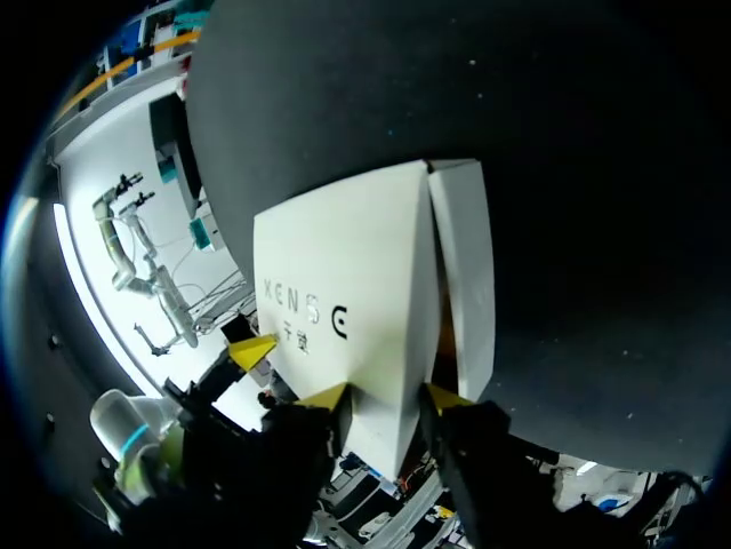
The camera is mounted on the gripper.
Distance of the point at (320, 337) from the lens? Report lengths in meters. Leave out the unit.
0.136
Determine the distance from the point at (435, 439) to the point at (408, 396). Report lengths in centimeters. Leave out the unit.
2.4
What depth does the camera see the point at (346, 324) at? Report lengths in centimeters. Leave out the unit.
11.5
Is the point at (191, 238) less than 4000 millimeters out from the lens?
yes
